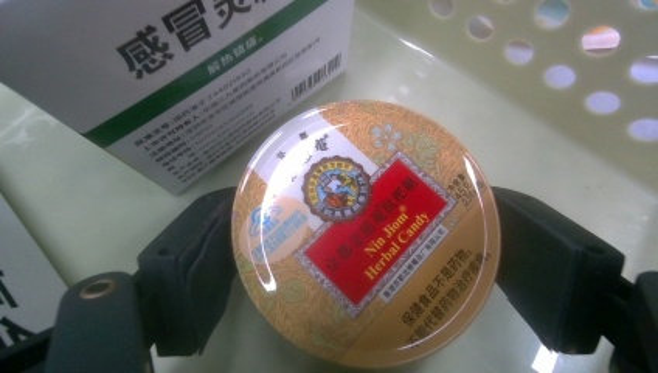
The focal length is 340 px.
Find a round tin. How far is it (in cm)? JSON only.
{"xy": [367, 232], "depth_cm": 7.4}
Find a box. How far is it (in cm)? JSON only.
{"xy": [168, 75], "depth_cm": 6.8}
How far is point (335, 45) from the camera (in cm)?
10.7
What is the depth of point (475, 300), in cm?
7.2
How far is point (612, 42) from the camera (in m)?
0.093
